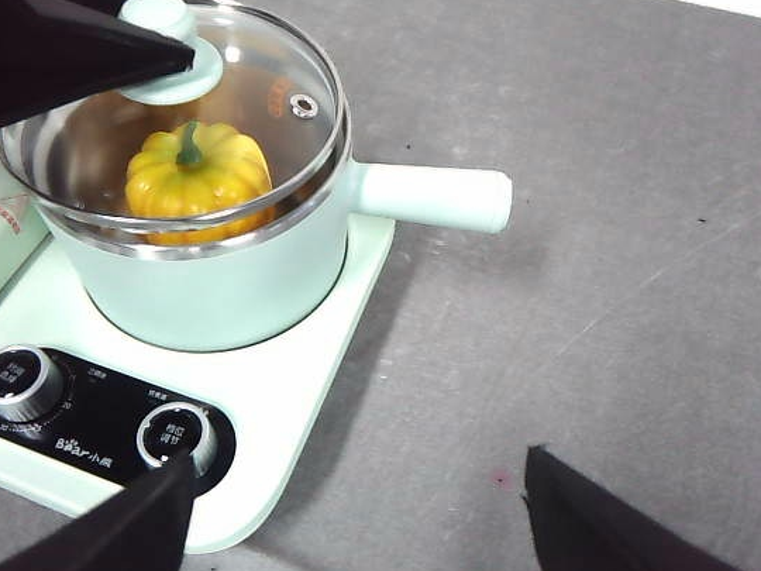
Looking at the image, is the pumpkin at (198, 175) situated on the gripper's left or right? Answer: Pretty sure it's left.
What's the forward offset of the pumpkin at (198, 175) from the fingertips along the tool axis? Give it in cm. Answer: The pumpkin at (198, 175): 23.5 cm.
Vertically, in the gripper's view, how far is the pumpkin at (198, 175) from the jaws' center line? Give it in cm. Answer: Target offset 2.1 cm up.
